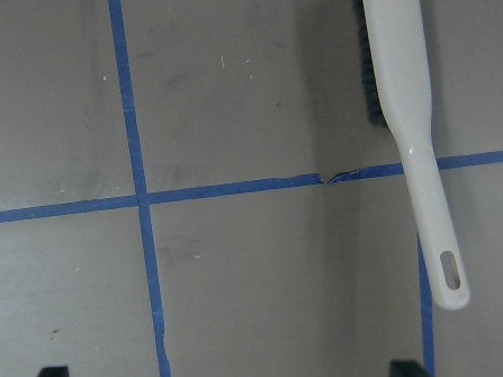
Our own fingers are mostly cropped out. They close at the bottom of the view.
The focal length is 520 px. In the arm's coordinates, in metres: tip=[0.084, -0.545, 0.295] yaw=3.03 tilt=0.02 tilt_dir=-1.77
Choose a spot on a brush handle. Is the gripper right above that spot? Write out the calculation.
Brush handle: pixel (448, 284)
Where the gripper would land: (203, 226)
Gap right in the picture ≈ 0.177 m
Gap up in the picture ≈ -0.035 m
Picture right, in the arm's axes = (cos(yaw), sin(yaw)) = (cos(3.03), sin(3.03)) = (-0.994, 0.111)
Picture up, in the arm's axes = (-sin(yaw), cos(yaw)) = (-0.111, -0.994)
Move = gap right × picture right + gap up × picture up = 0.177 × (-0.994, 0.111) + (-0.035) × (-0.111, -0.994) = (-0.172, 0.054) m
New position = tip + move = (0.084, -0.545) + (-0.172, 0.054) = (-0.088, -0.491) m
Length of the move = √((-0.172)² + 0.054²) = 0.180 m
Lined up (within 0.02 m)? 0.180 ≥ 0.02, so no
